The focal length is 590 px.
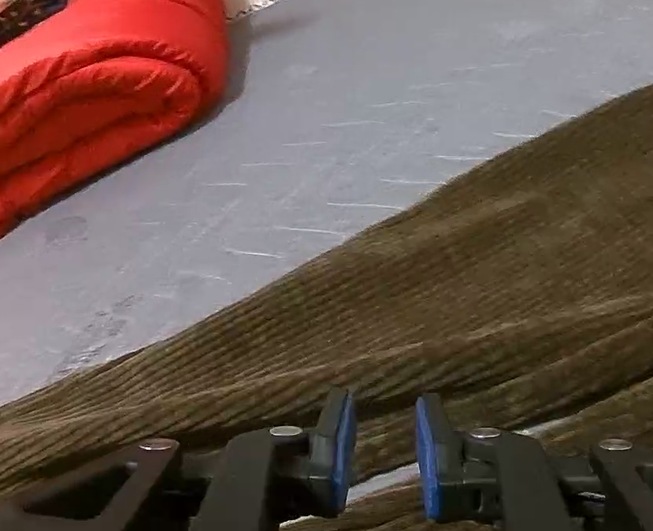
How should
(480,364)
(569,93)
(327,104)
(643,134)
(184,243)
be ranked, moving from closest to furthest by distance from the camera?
(480,364), (643,134), (569,93), (184,243), (327,104)

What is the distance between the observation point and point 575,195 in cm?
36.7

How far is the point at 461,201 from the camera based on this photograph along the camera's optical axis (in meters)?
0.413

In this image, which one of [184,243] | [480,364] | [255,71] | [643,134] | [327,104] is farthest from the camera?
[255,71]

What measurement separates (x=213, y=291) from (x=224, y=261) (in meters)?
0.038

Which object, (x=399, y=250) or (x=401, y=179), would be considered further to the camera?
(x=401, y=179)

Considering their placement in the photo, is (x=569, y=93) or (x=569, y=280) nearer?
(x=569, y=280)

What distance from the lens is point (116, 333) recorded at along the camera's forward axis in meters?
0.537

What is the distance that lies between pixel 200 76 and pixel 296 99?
0.174m

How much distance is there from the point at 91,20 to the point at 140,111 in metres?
0.166

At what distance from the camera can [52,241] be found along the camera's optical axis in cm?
81.2

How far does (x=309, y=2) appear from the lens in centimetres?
110.2

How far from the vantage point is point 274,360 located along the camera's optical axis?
1.251 feet

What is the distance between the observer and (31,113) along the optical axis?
2.607 feet

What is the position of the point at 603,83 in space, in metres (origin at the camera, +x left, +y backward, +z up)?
(-0.245, -0.472, 0.165)

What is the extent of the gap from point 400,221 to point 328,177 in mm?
156

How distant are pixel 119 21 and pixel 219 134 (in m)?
0.240

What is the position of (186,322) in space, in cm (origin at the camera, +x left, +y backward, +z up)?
(11.9, -49.2, -4.8)

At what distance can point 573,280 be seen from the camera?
0.322m

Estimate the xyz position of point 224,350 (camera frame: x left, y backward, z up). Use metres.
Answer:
(0.070, -0.400, -0.058)

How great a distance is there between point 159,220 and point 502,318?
18.16 inches

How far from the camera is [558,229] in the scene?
1.164 ft

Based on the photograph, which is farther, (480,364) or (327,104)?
(327,104)
